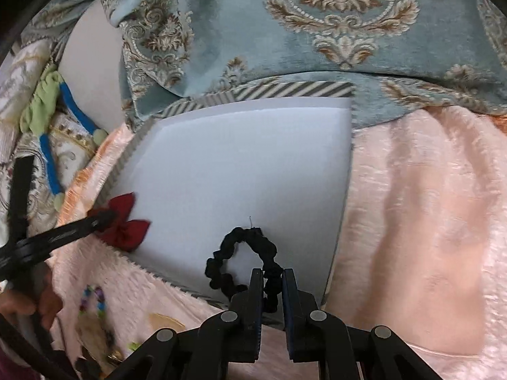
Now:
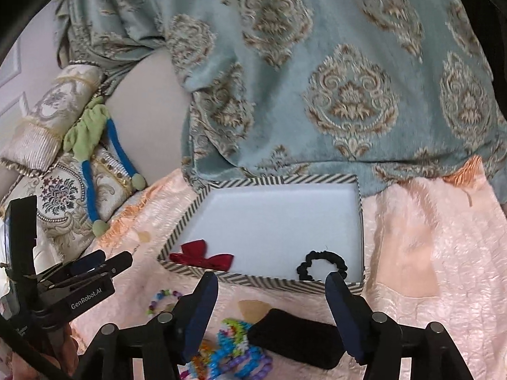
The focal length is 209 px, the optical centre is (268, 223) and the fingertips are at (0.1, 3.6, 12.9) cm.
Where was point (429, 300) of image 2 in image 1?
[462, 362]
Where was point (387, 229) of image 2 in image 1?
[413, 193]
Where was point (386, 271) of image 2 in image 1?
[403, 291]
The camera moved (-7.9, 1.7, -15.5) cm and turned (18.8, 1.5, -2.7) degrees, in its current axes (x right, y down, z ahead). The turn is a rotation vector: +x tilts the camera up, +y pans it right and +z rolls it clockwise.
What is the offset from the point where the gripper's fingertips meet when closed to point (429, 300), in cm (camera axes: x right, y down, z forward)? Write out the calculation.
Same point in image 1: (462, 362)
Lens distortion: too large to triangulate
Depth by eye ≈ 19.2 cm
Right of the camera ≈ 20.3 cm
Down from the camera ≈ 9.8 cm
From the fingertips = (right, down, depth) − fingertips = (20.3, 9.8, 19.2) − (0.1, 3.6, 12.9) = (20.2, 6.2, 6.3) cm
If I closed now, would that point be between the fingertips? no
